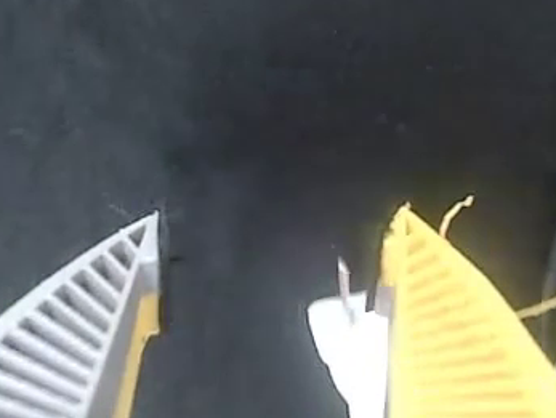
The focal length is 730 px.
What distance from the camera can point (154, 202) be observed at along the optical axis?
0.139m

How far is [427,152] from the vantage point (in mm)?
135

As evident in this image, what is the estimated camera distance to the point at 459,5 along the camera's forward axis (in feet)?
0.404

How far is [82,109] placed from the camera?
131mm

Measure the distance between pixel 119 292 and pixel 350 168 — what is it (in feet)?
0.163

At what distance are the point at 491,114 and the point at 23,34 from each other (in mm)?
84

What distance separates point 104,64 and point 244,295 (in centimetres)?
5.4

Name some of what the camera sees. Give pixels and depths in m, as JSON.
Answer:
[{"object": "white plug", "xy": [354, 359], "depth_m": 0.154}]

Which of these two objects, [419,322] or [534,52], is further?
[534,52]

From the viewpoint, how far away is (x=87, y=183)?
137 millimetres

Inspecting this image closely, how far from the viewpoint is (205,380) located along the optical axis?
0.158 m

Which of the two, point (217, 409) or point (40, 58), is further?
point (217, 409)

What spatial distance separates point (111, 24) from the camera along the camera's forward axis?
124mm

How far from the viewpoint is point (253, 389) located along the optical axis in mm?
159

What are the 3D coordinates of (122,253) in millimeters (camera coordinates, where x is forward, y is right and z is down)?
(117, -25, 7)

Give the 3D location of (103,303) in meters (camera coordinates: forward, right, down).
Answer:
(0.108, -0.026, 0.014)

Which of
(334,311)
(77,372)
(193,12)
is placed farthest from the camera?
(334,311)

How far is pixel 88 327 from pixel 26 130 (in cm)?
4.8
